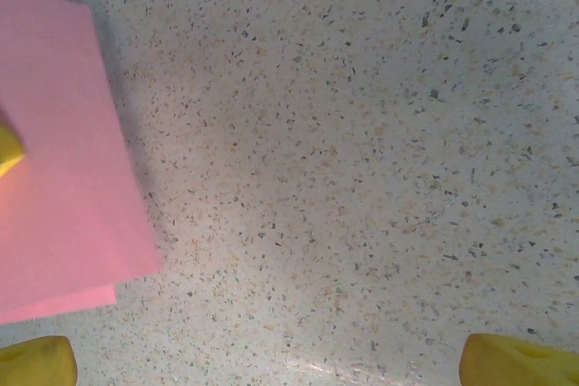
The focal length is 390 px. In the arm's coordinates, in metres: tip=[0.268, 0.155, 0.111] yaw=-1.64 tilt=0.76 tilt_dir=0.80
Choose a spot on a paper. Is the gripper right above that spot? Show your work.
Paper: pixel (49, 166)
Spot straight below the gripper: (398, 286)
Offset right in the picture ≈ -0.163 m
Offset up in the picture ≈ 0.060 m
Picture right, in the arm's axes = (cos(yaw), sin(yaw)) = (cos(-1.64), sin(-1.64)) = (-0.069, -0.998)
Picture up, in the arm's axes = (-sin(yaw), cos(yaw)) = (0.998, -0.069)
Move = offset right * picture right + offset up * picture up = -0.163 * (-0.069, -0.998) + 0.060 * (0.998, -0.069) = (0.071, 0.159) m
New position = tip + move = (0.268, 0.155) + (0.071, 0.159) = (0.339, 0.314) m
Distance to move = sqrt(0.071^2 + 0.159^2) = 0.174 m
Lined up (within 0.02 m)? 0.174 >= 0.02, so no
